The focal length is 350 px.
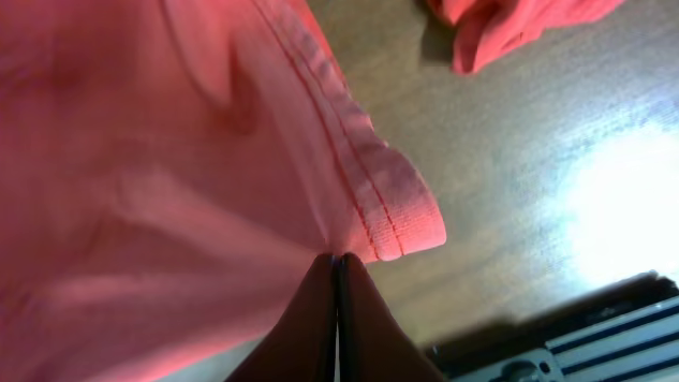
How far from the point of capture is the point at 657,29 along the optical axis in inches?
9.04

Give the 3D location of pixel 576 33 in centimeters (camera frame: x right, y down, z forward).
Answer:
(16.3, -10.8, 23.7)

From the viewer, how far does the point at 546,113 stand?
251 millimetres

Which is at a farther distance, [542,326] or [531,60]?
[542,326]

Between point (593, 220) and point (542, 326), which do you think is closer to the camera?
point (593, 220)

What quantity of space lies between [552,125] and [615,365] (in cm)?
19.0

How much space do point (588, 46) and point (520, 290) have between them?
0.19 meters

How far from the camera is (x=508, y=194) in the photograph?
268mm

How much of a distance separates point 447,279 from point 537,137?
0.430ft

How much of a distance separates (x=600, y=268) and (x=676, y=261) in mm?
50

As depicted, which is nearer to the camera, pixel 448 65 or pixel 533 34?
pixel 533 34

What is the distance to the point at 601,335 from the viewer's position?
0.26 m

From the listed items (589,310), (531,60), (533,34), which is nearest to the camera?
(533,34)

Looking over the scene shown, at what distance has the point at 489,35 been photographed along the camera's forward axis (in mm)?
206

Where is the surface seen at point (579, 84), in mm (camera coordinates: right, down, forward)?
(169, -75, 244)

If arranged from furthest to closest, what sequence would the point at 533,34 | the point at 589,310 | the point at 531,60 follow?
the point at 589,310 > the point at 531,60 > the point at 533,34

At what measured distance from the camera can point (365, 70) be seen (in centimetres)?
26.4

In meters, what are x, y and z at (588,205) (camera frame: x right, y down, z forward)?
(0.187, 0.011, 0.261)

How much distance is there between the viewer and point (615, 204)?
0.26m

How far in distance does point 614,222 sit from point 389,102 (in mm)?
191

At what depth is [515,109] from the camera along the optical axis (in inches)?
10.01

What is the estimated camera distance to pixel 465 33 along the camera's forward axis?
22.5cm

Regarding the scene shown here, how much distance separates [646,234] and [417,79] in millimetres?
206
